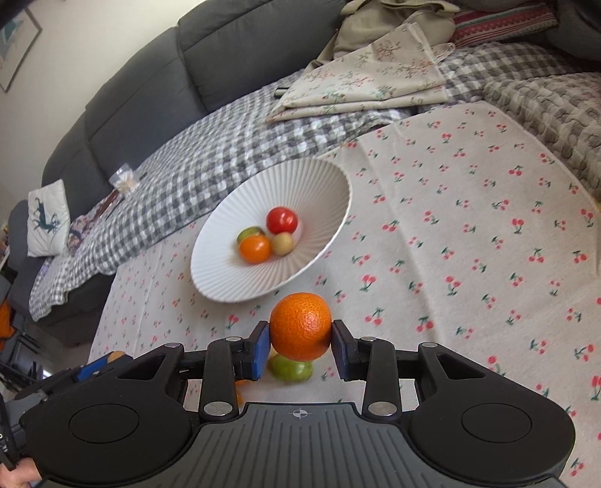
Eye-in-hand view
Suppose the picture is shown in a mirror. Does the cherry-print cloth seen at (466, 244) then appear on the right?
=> no
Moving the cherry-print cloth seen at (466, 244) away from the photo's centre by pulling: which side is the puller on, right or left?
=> right
